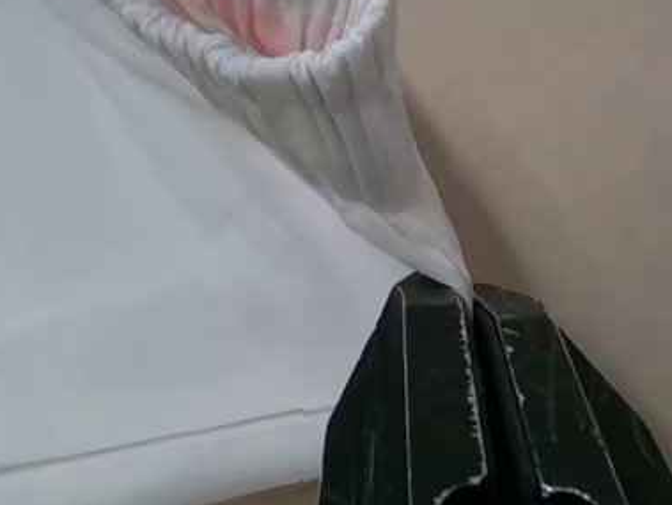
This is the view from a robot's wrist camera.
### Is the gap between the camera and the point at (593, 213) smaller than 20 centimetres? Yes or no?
Yes

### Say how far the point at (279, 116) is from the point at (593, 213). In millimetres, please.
70

